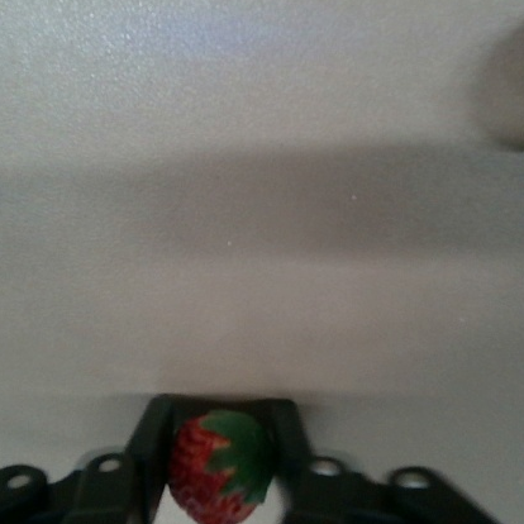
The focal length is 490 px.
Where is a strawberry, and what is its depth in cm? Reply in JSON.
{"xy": [220, 466], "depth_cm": 13.3}
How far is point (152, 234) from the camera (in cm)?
14.0
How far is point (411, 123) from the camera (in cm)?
12.5
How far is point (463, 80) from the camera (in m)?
0.12
